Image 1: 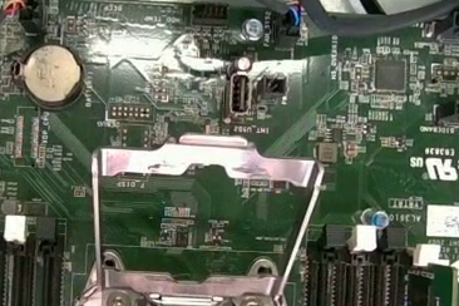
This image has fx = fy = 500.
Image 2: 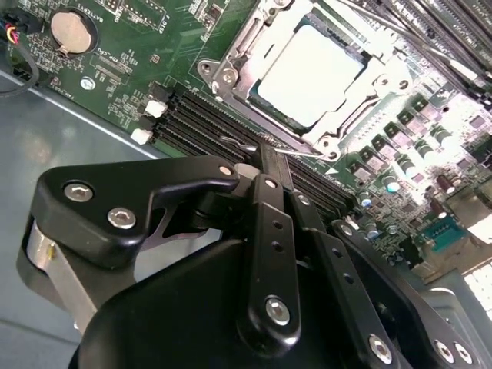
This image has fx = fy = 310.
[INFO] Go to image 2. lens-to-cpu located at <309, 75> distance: 6.3in
